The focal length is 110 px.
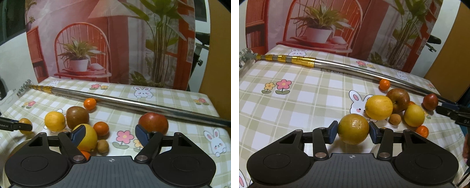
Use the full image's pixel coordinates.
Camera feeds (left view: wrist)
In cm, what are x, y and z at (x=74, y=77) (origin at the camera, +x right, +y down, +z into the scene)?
(-27.2, -17.0, 75.2)

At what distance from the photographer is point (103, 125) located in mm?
248

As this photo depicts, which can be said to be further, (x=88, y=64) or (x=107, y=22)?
(x=88, y=64)

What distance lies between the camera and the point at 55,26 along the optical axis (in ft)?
1.747

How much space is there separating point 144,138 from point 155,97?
0.994 feet

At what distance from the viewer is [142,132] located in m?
0.110

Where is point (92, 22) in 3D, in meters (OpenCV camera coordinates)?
(-0.104, -0.448, 0.493)

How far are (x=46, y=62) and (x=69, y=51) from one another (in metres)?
0.247

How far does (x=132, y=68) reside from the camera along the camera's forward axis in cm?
61.7

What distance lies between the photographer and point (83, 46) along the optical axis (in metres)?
0.597

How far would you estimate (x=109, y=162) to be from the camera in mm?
53

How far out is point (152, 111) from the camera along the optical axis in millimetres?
291

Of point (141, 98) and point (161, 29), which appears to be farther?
point (161, 29)

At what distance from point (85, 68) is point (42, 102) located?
39.1 cm

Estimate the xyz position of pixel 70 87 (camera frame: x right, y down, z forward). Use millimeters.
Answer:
(-186, -64, 476)

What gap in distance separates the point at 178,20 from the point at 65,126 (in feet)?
2.281

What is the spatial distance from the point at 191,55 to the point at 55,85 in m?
0.767

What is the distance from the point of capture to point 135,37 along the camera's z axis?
1.646ft

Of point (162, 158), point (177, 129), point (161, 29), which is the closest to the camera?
point (162, 158)

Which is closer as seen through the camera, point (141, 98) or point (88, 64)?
point (141, 98)

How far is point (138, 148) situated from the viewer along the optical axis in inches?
8.73

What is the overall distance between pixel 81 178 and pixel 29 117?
404 mm

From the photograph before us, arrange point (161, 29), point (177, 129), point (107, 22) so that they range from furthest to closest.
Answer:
point (107, 22) > point (161, 29) > point (177, 129)
